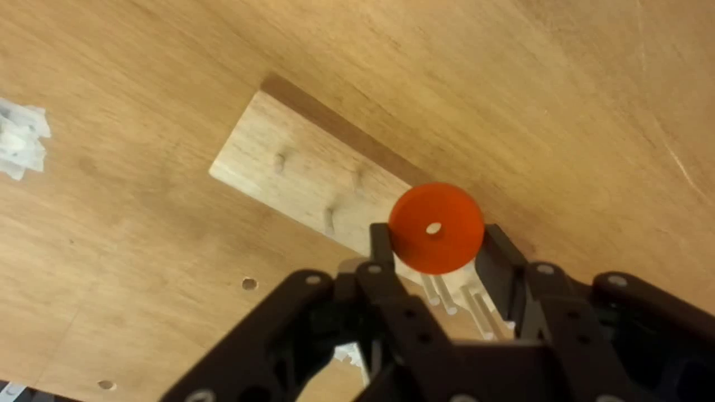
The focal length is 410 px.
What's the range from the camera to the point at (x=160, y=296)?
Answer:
0.261 m
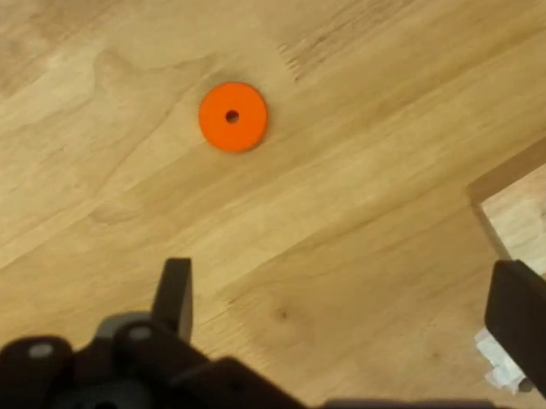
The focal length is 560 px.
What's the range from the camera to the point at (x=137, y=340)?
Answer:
0.109 m
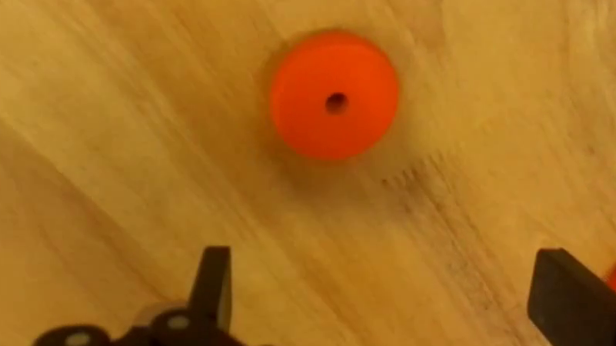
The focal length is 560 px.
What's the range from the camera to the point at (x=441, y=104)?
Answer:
0.179 m
